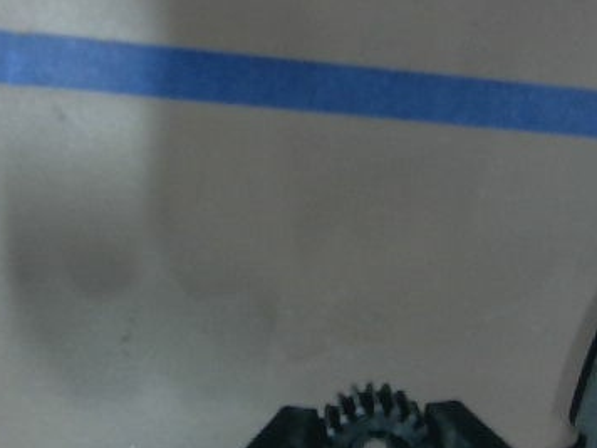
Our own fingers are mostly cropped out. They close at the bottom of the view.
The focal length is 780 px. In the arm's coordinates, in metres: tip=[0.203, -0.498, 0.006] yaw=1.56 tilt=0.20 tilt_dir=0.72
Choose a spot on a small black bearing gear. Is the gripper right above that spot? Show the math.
Small black bearing gear: at (379, 443)
Going straight down, the gripper lands at: (368, 439)
Gap right in the picture ≈ -0.001 m
Gap up in the picture ≈ 0.011 m
Picture right, in the arm's axes = (cos(yaw), sin(yaw)) = (cos(1.56), sin(1.56)) = (0.011, 1.000)
Picture up, in the arm's axes = (-sin(yaw), cos(yaw)) = (-1.000, 0.011)
Move = gap right × picture right + gap up × picture up = -0.001 × (0.011, 1.000) + 0.011 × (-1.000, 0.011) = (-0.011, -0.001) m
Target = tip + move = (0.203, -0.498) + (-0.011, -0.001) = (0.192, -0.499) m
Length of the move = √((-0.011)² + (-0.001)²) = 0.011 m
Lined up (within 0.02 m)? 0.011 < 0.02, so yes
